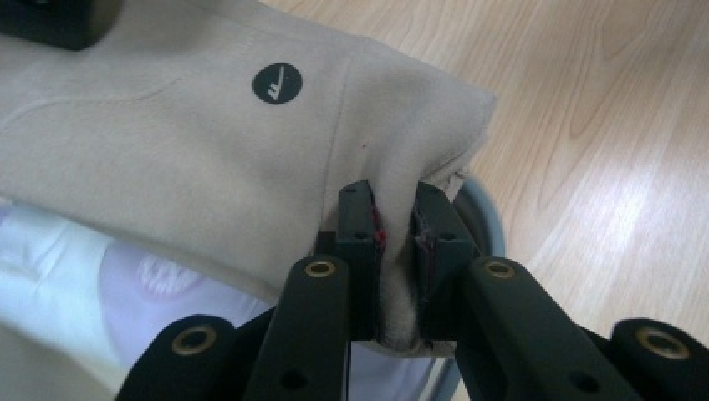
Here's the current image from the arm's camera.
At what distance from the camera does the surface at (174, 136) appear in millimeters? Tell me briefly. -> Its depth is about 126 mm.
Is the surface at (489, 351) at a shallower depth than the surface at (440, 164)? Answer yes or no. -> Yes
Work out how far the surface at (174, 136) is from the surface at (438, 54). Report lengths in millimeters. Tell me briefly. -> Estimated: 189 mm.
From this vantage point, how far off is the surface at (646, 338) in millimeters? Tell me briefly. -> 55 mm from the camera.
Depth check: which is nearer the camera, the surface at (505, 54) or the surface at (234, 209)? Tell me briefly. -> The surface at (234, 209).
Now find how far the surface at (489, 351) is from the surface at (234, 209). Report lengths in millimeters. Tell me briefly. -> Best guess: 78 mm.
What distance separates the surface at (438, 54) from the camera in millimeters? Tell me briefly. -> Depth: 249 mm.
